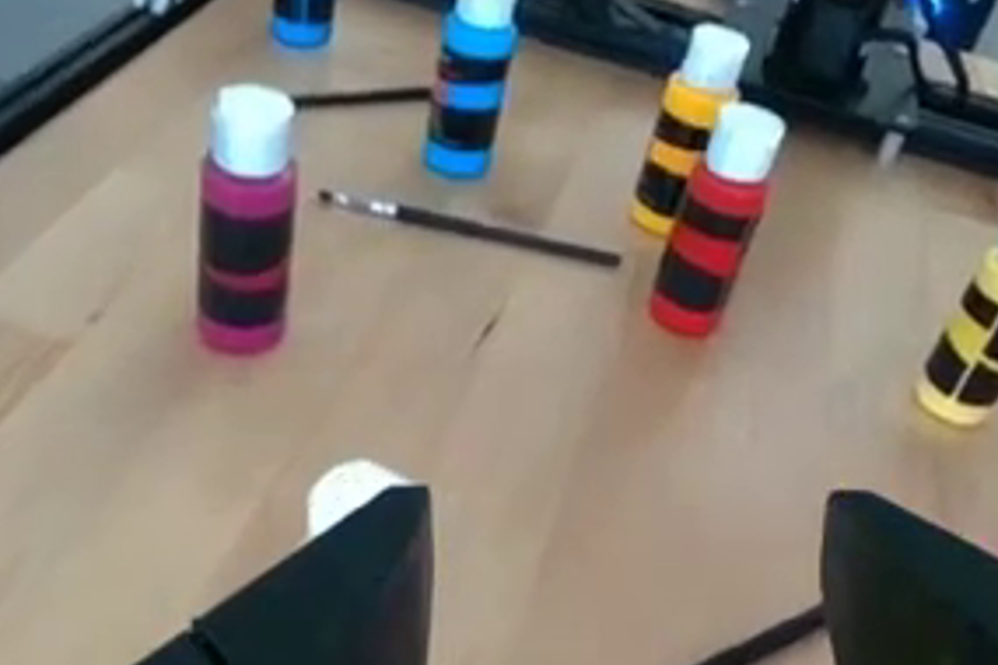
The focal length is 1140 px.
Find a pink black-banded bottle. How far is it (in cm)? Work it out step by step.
Pixel: (246, 215)
Endpoints: (199, 217), (290, 220)
Apparent size = √((290 - 199)² + (220 - 217)²) = 91 px
Real size ≈ 3.1 cm
Distance = focal length · real size / apparent size = 1140 · 3.1 / 91 = 38.8 cm
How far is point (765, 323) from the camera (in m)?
0.52
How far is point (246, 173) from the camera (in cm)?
38.7
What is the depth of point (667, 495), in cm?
42.2
